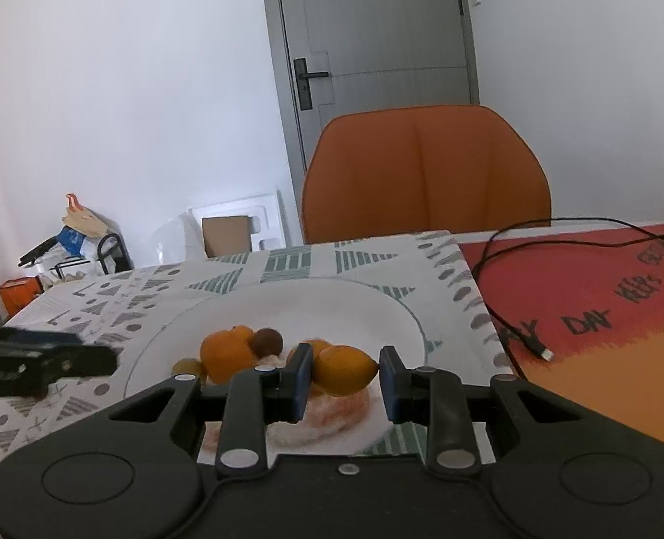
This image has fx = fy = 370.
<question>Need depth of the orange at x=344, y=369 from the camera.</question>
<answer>roughly 129 mm</answer>
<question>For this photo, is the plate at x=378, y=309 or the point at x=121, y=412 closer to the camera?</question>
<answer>the point at x=121, y=412</answer>
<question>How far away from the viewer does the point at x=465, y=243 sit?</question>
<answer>roughly 457 mm</answer>
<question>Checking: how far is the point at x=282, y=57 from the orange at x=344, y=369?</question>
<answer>roughly 1636 mm</answer>
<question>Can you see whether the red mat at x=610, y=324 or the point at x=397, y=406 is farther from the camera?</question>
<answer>the red mat at x=610, y=324</answer>
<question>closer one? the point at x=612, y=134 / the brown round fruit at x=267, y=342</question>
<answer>the brown round fruit at x=267, y=342</answer>
